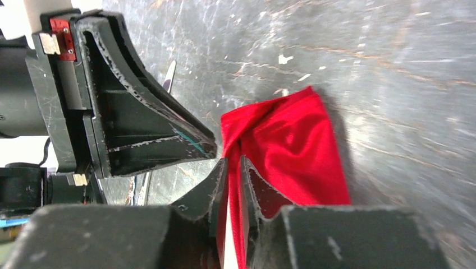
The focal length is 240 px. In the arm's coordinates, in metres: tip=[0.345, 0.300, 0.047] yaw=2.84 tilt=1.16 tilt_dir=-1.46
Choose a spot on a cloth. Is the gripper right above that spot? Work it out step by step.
Cloth: pixel (277, 131)
Spot straight below the gripper: (270, 162)
Error right in the image: about 0.017 m
Error up in the image: about 0.020 m
Image right, in the arm's axes = (cos(yaw), sin(yaw)) = (cos(2.84), sin(2.84)) = (-0.955, 0.297)
Image up, in the arm's axes = (-sin(yaw), cos(yaw)) = (-0.297, -0.955)
Move = error right * image right + error up * image up = 0.017 * (-0.955, 0.297) + 0.020 * (-0.297, -0.955) = (-0.022, -0.014) m
Goal = tip + move = (0.345, 0.300) + (-0.022, -0.014) = (0.323, 0.286) m
Distance to move = sqrt((-0.022)^2 + (-0.014)^2) = 0.026 m
Lined up (within 0.02 m)? 0.026 >= 0.02, so no
